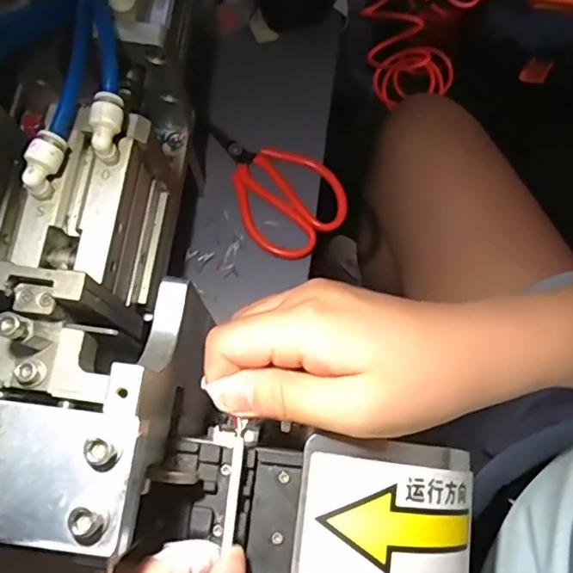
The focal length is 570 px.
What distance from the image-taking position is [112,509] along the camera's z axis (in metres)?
0.17

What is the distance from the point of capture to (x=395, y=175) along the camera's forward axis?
1.873 ft

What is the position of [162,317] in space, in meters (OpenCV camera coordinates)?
(-0.051, 0.013, 0.235)

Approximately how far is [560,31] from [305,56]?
2.753 feet

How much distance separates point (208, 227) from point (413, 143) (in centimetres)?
24.7

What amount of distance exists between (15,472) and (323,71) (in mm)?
384

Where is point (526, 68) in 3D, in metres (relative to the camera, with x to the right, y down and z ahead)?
(0.471, -0.427, 1.122)

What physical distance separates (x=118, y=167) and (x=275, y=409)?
12.4 cm

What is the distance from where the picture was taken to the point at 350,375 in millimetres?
217

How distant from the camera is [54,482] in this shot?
0.17 m

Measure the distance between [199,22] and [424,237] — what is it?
11.15 inches

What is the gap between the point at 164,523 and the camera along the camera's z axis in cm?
25.0

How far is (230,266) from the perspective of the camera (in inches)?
16.18

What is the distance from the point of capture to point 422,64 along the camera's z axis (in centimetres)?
105.1

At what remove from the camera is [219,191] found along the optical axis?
0.42m

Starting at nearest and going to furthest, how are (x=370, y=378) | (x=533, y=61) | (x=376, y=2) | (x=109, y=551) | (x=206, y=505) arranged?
(x=109, y=551), (x=370, y=378), (x=206, y=505), (x=376, y=2), (x=533, y=61)

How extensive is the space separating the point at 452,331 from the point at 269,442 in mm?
92

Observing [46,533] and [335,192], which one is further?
[335,192]

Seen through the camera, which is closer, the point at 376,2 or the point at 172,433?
the point at 172,433

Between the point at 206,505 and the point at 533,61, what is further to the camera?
the point at 533,61

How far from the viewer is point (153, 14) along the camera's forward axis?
0.28 meters

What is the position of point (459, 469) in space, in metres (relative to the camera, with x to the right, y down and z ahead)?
(0.080, 0.084, 0.265)

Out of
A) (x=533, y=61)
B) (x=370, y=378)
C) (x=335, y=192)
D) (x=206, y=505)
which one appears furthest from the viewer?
(x=533, y=61)
